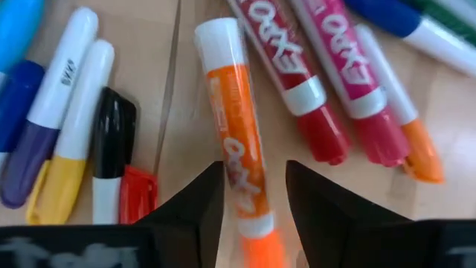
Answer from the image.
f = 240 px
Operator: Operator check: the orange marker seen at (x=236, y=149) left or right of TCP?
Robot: left
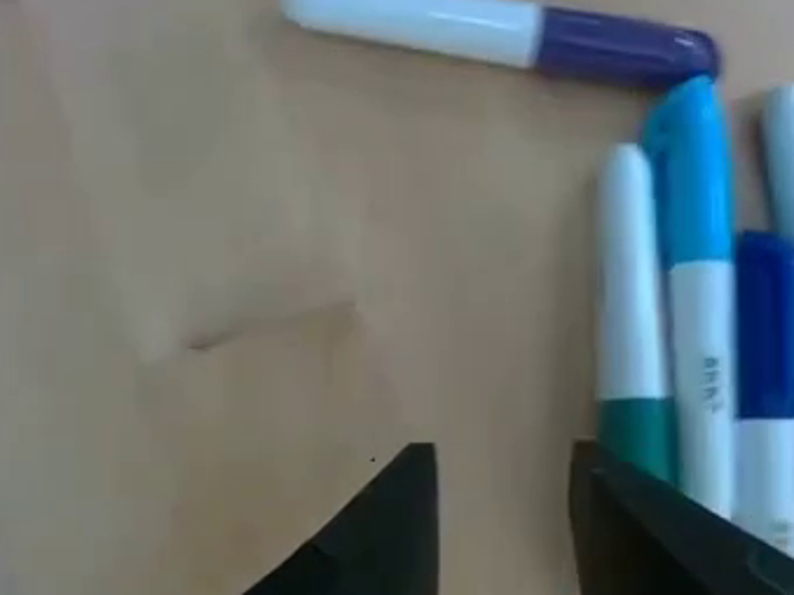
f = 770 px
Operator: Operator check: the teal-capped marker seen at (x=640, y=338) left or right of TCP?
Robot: right
